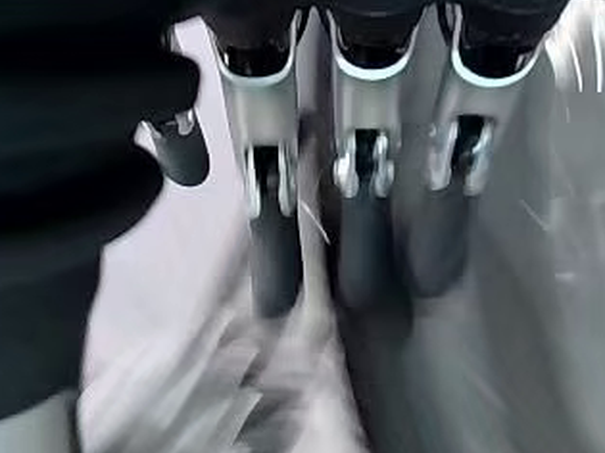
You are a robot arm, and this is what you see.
| pixel column 231, row 64 distance from lens (mm) | 124 |
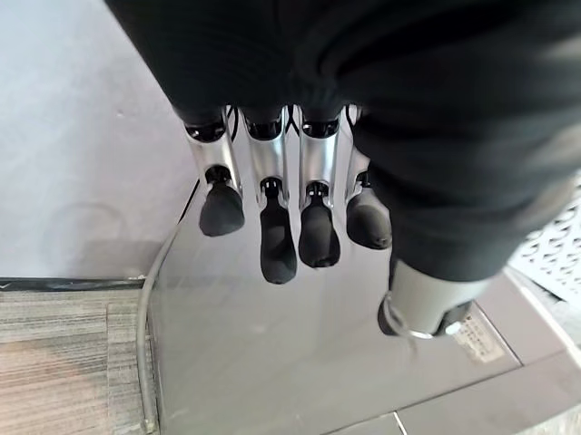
| pixel column 261, row 42 distance from lens (mm) | 66 |
